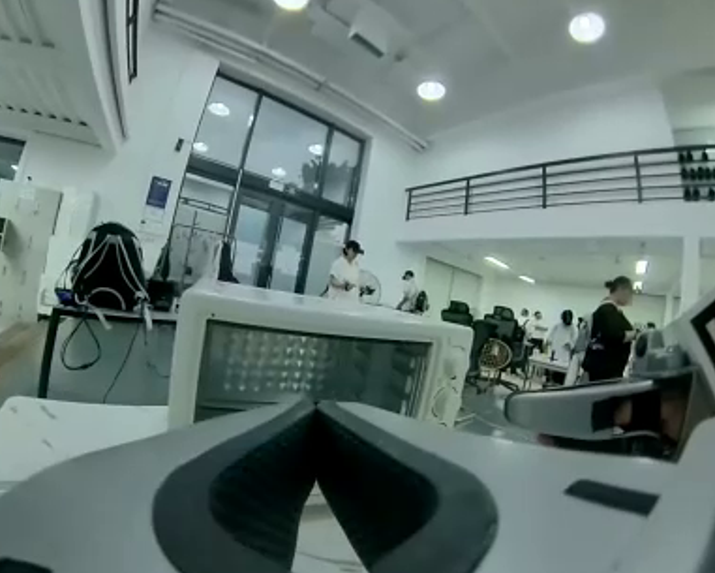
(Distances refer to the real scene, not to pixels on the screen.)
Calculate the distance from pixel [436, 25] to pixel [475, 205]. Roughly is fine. It's about 10 ft.
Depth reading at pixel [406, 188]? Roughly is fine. 19 ft from the camera.
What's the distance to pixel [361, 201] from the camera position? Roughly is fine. I'd say 17 ft.
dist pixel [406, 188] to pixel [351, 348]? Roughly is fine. Roughly 19 ft.
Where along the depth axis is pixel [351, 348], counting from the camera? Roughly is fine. Roughly 2 ft from the viewpoint.
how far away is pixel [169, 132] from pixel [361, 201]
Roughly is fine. It's about 11 ft.
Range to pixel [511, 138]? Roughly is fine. 15 ft from the camera.
